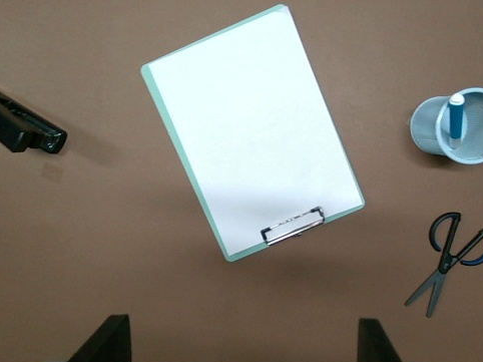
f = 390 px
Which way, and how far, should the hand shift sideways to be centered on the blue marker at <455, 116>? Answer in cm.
Right 23.3 cm

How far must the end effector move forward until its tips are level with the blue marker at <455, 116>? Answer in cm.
31.2 cm

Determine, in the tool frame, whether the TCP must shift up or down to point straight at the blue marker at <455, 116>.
Up

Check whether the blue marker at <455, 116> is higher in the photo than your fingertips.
Yes

